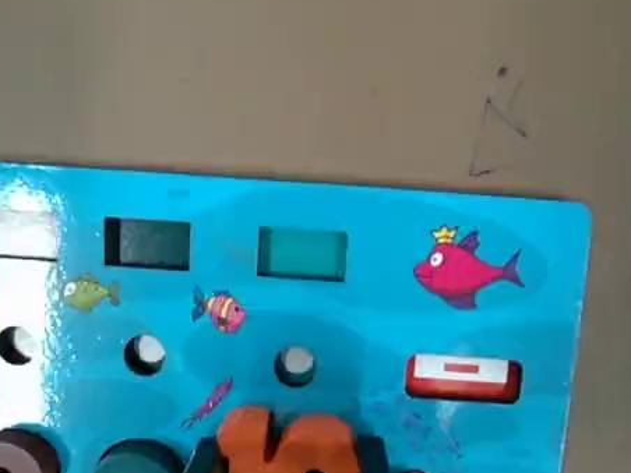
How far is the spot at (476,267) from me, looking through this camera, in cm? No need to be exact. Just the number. 15
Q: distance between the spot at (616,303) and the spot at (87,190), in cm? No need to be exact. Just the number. 16
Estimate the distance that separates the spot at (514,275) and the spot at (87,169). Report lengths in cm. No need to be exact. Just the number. 13
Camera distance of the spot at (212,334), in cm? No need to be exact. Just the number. 16
